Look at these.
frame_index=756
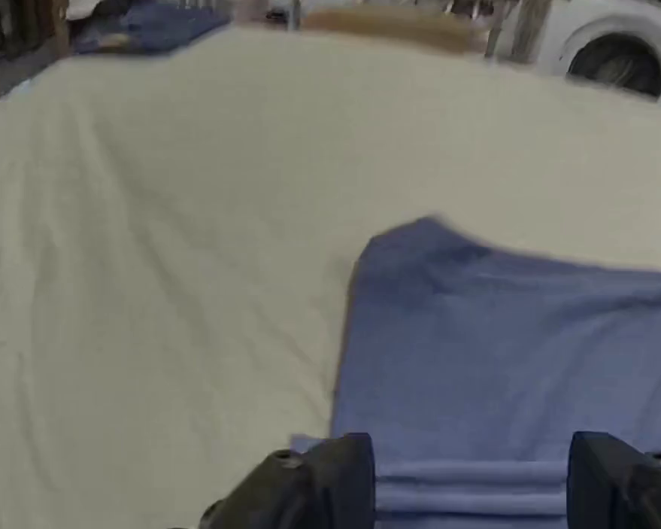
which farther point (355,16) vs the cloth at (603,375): point (355,16)
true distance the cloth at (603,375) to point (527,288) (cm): 8
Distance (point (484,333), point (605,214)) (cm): 23
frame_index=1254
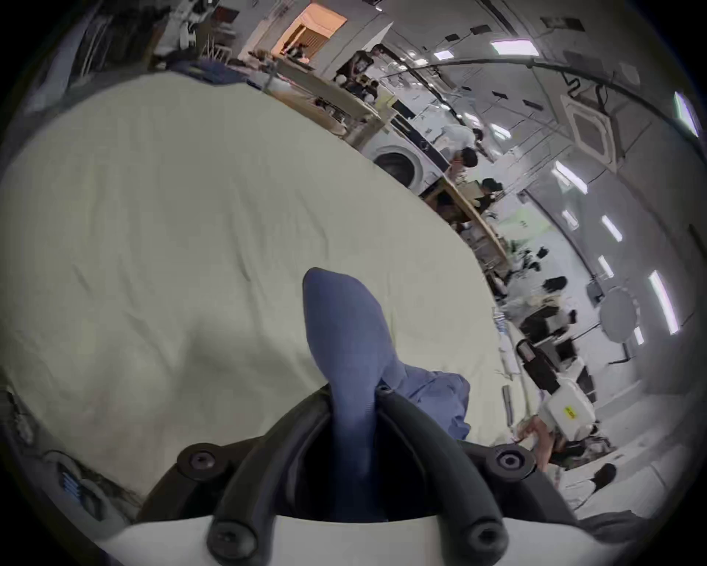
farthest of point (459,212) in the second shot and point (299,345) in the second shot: point (459,212) in the second shot
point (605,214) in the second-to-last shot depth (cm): 37
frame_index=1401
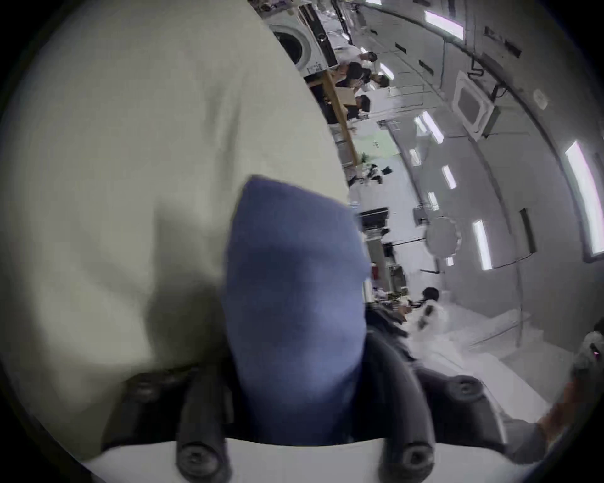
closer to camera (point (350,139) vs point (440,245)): point (350,139)
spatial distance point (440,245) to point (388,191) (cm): 248
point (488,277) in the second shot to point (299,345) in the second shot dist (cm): 445
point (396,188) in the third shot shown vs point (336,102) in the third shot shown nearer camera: point (336,102) in the third shot shown
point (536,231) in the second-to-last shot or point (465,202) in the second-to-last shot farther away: point (536,231) in the second-to-last shot
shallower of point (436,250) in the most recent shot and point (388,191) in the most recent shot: point (436,250) in the most recent shot
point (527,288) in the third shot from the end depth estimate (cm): 28
